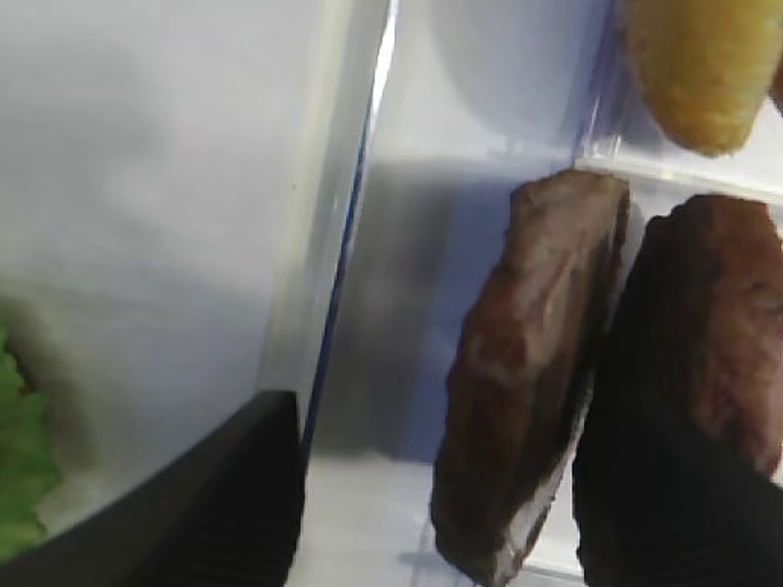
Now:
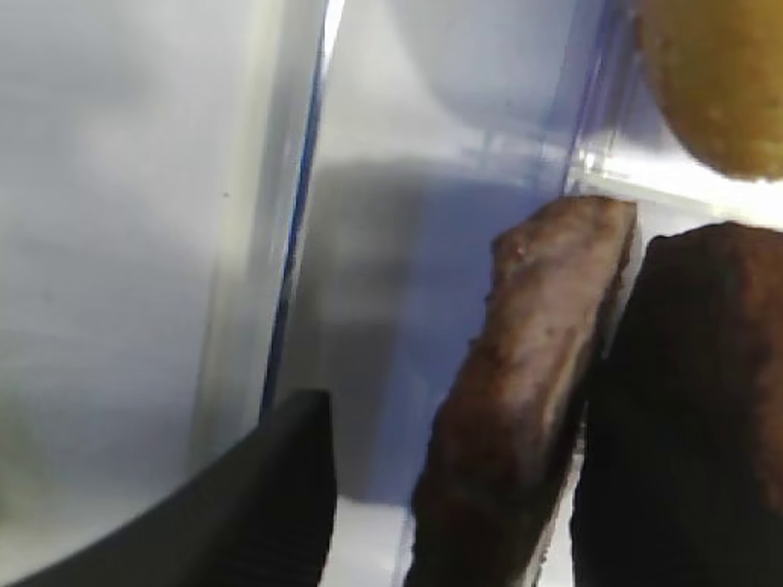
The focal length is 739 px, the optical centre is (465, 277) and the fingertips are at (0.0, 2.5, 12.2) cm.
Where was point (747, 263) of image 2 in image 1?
[712, 214]
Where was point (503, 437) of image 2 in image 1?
[515, 327]
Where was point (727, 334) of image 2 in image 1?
[694, 264]
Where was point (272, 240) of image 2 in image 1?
[328, 238]
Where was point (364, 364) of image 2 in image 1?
[401, 342]
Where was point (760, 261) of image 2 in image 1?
[725, 213]
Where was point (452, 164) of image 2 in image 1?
[481, 163]
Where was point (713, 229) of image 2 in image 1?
[695, 199]
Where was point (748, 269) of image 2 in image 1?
[715, 217]
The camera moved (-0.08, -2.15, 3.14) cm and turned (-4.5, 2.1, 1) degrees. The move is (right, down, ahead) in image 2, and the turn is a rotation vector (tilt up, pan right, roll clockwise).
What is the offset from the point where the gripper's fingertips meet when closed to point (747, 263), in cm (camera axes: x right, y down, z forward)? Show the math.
Match in image 1: (712, 214)
Lens distortion: small
Corrected for the turn = (712, 214) rotated by (4.5, -2.1, -1) degrees = (683, 152)
Disparity in y = 152 − 263 = -111 px
Pixels from centre = 152 − 277 = -125 px
Depth = (focal length × move down − pixels from centre × move ahead) / disparity = (739 × (-2.15) − (-125) × 3.14) / (-111) = (-1588.85 − (-392.5)) / (-111) = -1196.35 / (-111) = 10.8 cm
Right of the camera = (x − centre x) × depth / focal length = (747 − 465) × 10.8 / 739 = 4.1 cm
Down from the camera = (y − centre y) × depth / focal length = (263 − 277) × 10.8 / 739 = -0.2 cm
From the fingertips = (right, down, depth) − fingertips = (4.1, -0.2, 10.8) − (0.0, 2.5, 12.2) = (4.1, -2.7, -1.4) cm
Between the fingers? no
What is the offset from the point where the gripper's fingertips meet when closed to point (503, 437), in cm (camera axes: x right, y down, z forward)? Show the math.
Match in image 1: (515, 327)
Lens distortion: small
Corrected for the turn = (515, 327) rotated by (4.5, -2.1, -1) degrees = (488, 268)
Disparity in y = 268 − 437 = -169 px
Pixels from centre = 268 − 277 = -9 px
Depth = (focal length × move down − pixels from centre × move ahead) / disparity = (739 × (-2.15) − (-9) × 3.14) / (-169) = (-1588.85 − (-28.26)) / (-169) = -1560.59 / (-169) = 9.2 cm
Right of the camera = (x − centre x) × depth / focal length = (503 − 465) × 9.2 / 739 = 0.5 cm
Down from the camera = (y − centre y) × depth / focal length = (437 − 277) × 9.2 / 739 = 2.0 cm
From the fingertips = (right, down, depth) − fingertips = (0.5, 2.0, 9.2) − (0.0, 2.5, 12.2) = (0.5, -0.5, -3.0) cm
Between the fingers? maybe
